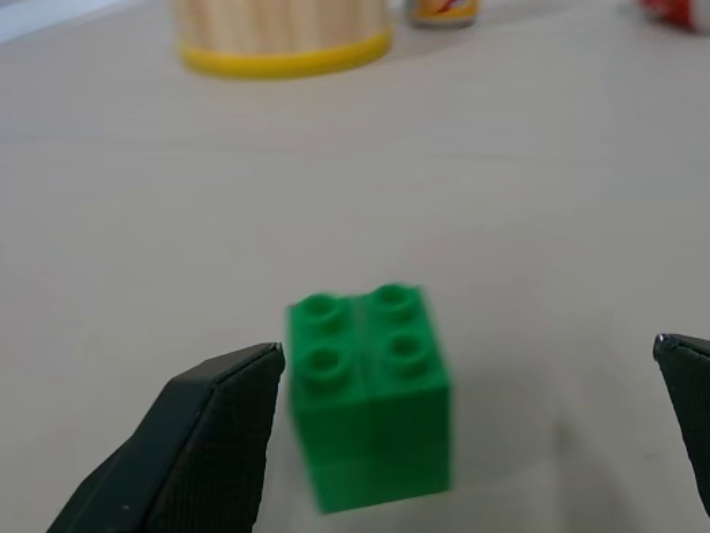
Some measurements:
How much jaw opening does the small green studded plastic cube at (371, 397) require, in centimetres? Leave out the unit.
3.1
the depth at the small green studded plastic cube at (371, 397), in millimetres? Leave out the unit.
106
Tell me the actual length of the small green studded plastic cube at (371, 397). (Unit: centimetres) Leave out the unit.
4.9
